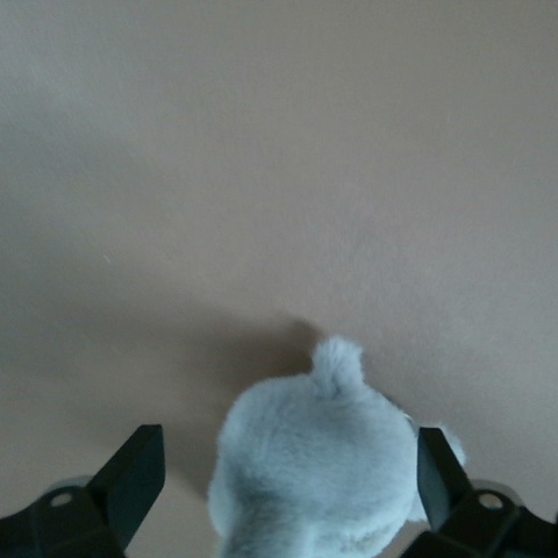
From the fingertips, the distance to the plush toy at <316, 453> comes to 11 millimeters.
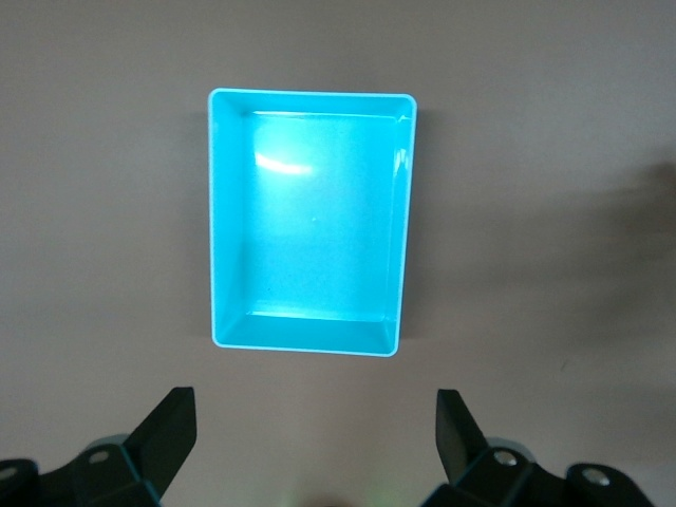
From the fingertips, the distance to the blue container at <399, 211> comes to 405 millimeters.
